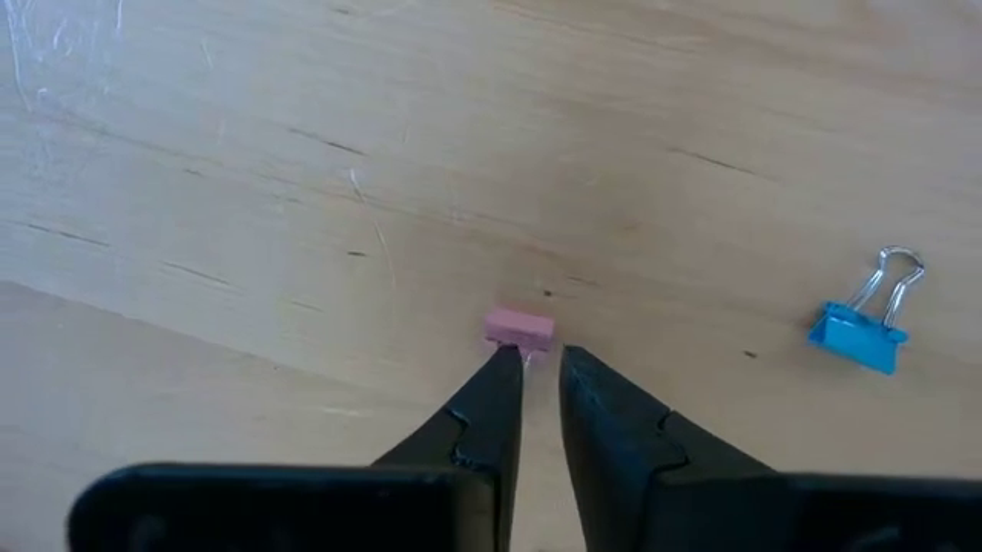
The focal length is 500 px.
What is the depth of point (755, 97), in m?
0.100
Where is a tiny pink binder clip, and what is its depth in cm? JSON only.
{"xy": [520, 325], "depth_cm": 11.7}
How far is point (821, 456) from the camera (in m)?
0.113
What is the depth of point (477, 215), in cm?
11.5
